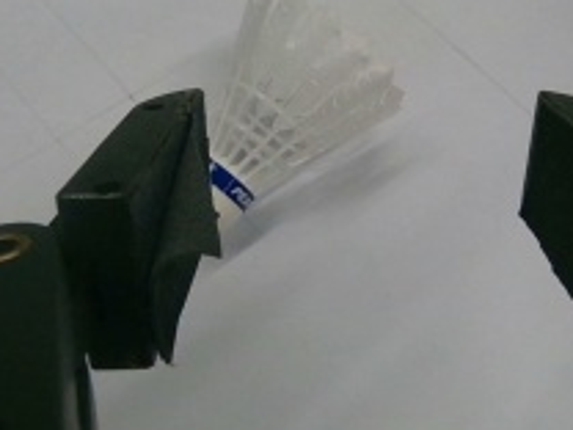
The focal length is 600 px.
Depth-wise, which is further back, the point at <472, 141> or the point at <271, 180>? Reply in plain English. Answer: Between the point at <472, 141> and the point at <271, 180>, the more distant from the lens is the point at <472, 141>.
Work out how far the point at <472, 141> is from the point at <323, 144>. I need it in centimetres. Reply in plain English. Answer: distance from the point at <472, 141> to the point at <323, 144> is roughly 7.1 cm
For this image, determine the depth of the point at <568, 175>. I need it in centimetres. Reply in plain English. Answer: The point at <568, 175> has a depth from the camera of 9.2 cm.
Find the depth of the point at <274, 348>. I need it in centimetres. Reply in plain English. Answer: The camera depth at the point at <274, 348> is 19.1 cm.
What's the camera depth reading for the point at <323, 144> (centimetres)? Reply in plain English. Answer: The point at <323, 144> sits 19.2 cm from the camera.
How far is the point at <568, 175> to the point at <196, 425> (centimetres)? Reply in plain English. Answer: The straight-line distance between the point at <568, 175> and the point at <196, 425> is 13.1 cm.
